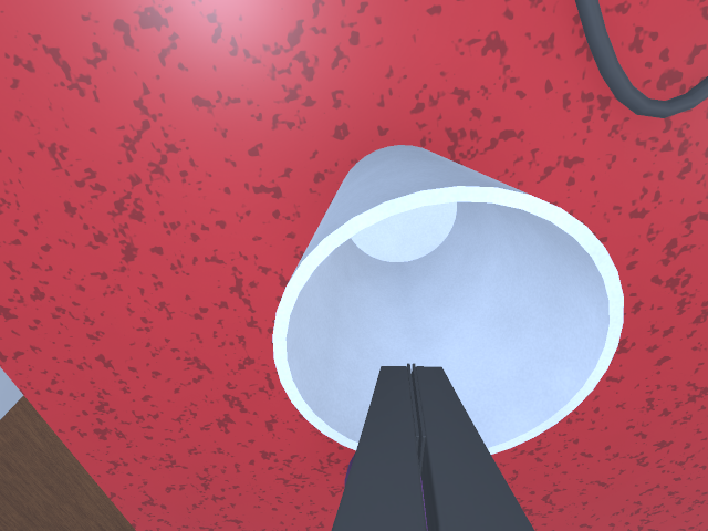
farther target (pixel (434, 288), pixel (502, 253)): Pixel (434, 288)
3D distance between pixel (506, 232) and the cup located at (447, 299): 4 cm
3D dist pixel (306, 154) to pixel (502, 253): 9 cm
